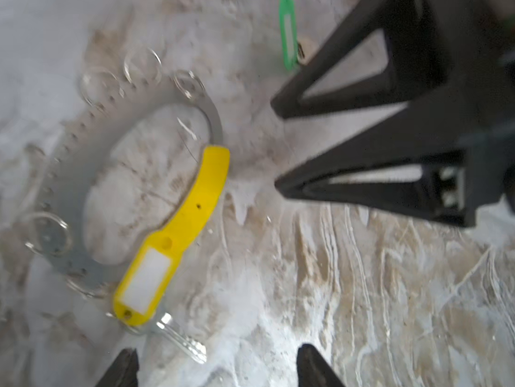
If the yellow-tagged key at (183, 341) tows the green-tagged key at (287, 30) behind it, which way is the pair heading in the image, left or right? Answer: left
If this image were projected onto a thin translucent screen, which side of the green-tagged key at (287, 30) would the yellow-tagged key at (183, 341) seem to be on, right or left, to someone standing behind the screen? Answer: right
